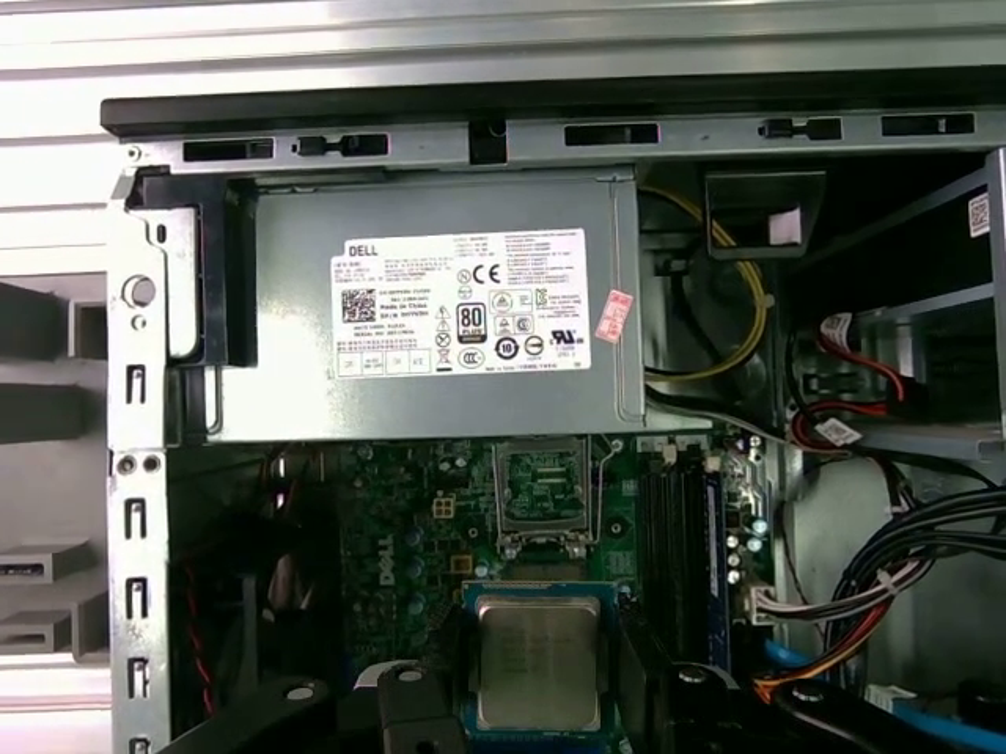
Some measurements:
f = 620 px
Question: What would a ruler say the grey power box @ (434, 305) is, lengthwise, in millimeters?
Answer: 116 millimeters

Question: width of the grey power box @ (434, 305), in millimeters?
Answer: 79 millimeters

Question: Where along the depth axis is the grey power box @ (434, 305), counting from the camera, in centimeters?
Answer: 18.8 centimeters

